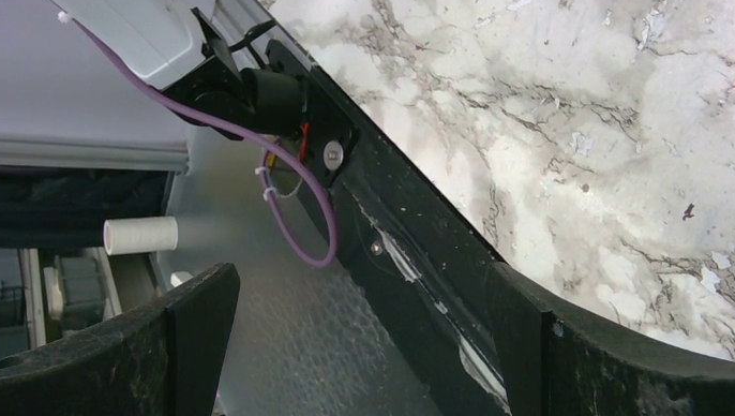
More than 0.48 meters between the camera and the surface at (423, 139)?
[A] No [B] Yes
A
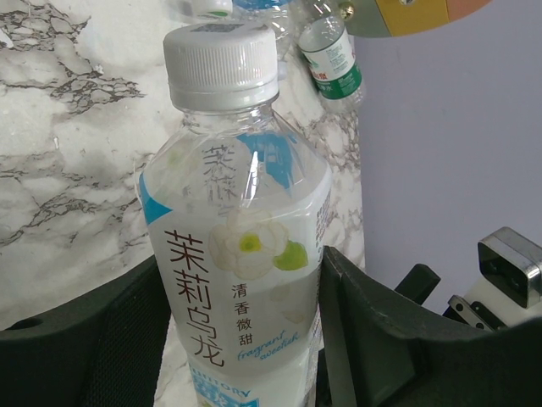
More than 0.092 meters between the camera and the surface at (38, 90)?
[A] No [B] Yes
B
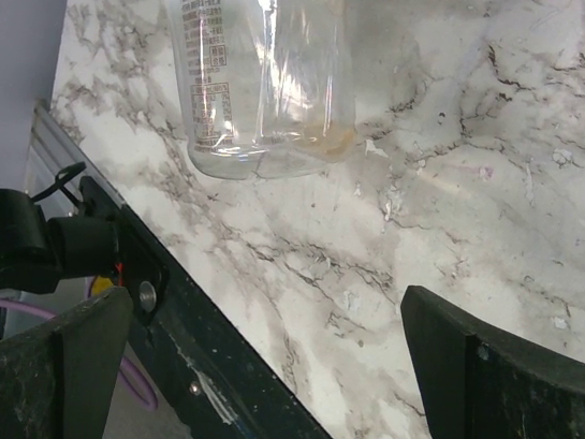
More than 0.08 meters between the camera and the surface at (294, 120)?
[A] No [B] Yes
B
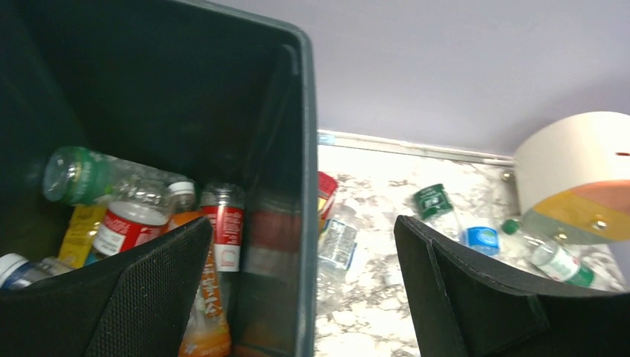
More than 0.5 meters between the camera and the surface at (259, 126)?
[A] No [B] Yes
A
